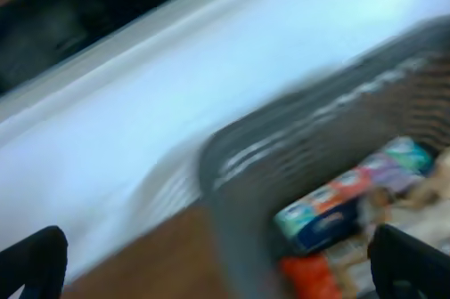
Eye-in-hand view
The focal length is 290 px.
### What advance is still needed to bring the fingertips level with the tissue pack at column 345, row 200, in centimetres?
31.3

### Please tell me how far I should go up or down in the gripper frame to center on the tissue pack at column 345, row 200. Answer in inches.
down 9.0

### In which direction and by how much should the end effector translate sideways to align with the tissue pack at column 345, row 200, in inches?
right 7.5

